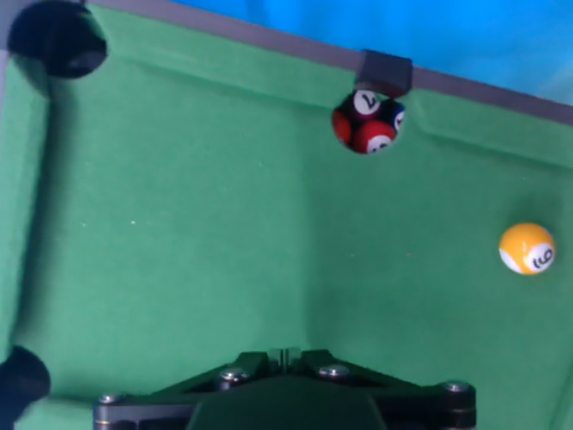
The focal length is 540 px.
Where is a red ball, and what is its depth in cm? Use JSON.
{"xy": [375, 135], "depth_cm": 29.2}
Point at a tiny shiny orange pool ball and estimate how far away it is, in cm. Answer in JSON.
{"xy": [525, 246], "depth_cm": 26.1}
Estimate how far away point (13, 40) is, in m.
0.234
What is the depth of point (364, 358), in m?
0.293
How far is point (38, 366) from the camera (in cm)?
28.8
